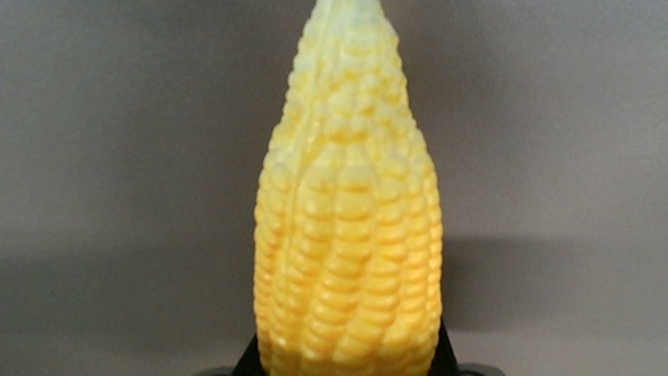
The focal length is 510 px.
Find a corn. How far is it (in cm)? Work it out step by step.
Location: (348, 207)
Edge pixels: (257, 222), (441, 222)
Apparent size = 441 - 257 = 184 px
Real size ≈ 3.7 cm
Depth = focal length · real size / apparent size = 510 · 3.7 / 184 = 10.3 cm
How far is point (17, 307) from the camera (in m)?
0.16
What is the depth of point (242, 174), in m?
0.14
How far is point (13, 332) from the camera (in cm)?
16.7
